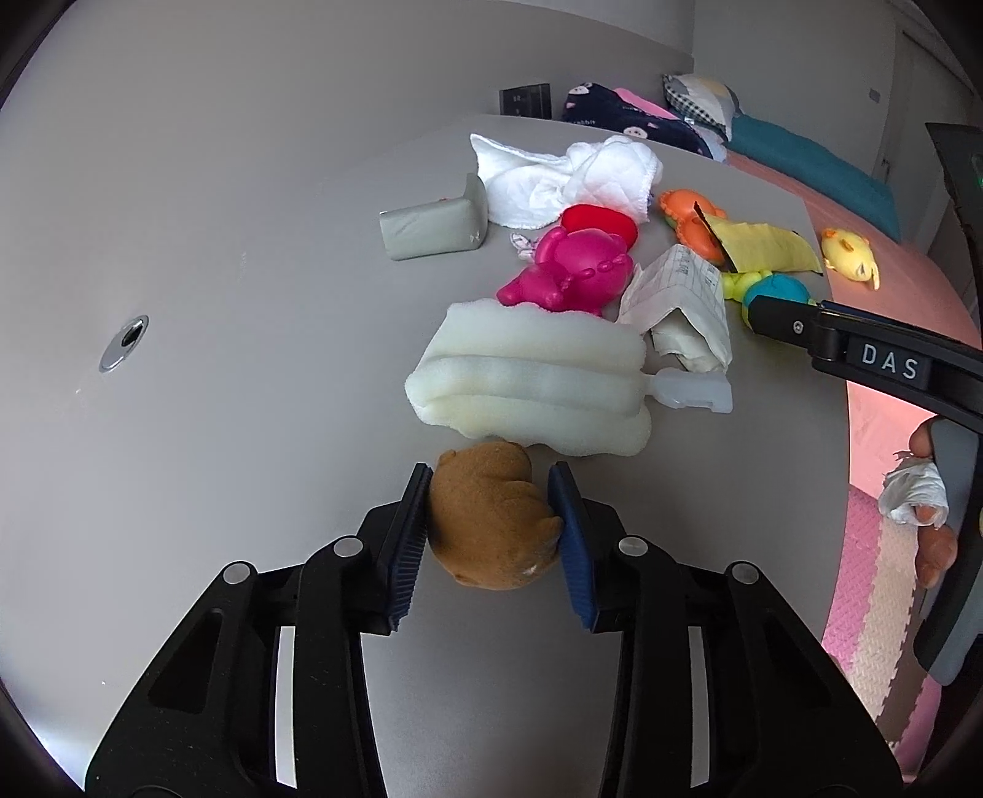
If you convert top-origin pixel y to y-up coordinates using y' = height - y, which has the larger y', the pink toy or the brown plush?
Answer:
the pink toy
First claim: the pink toy is nearer the camera than the brown plush. Second claim: the brown plush is nearer the camera than the pink toy. Which is true, the first claim or the second claim?
Answer:
the second claim
